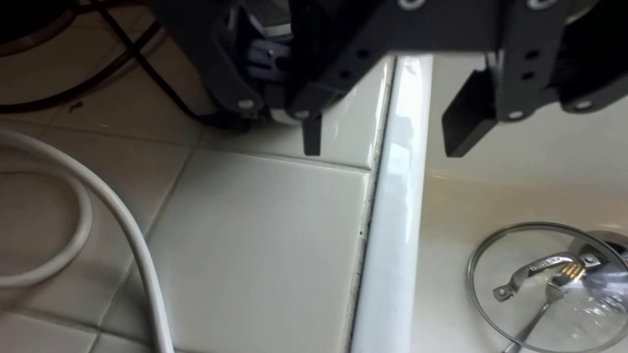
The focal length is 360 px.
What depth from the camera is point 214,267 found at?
166 millimetres

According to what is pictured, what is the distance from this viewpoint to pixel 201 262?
168 mm

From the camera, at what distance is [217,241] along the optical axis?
17.2cm

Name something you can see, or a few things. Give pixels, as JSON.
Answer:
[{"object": "white cable", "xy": [124, 220]}, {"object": "glass lid", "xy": [539, 293]}, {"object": "black cord", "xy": [167, 88]}]
